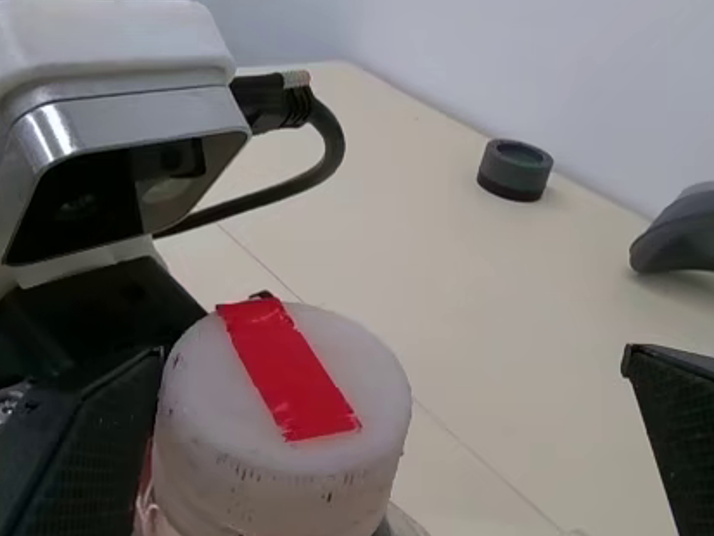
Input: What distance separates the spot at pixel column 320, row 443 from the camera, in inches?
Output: 3.7
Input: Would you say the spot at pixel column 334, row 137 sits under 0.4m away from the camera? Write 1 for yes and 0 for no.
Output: 1
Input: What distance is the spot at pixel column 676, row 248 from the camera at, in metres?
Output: 0.543
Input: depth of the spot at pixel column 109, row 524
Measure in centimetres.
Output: 7.5
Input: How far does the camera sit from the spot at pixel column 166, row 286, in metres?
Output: 0.160
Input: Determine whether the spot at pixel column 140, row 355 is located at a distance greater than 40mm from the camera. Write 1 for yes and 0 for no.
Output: 1
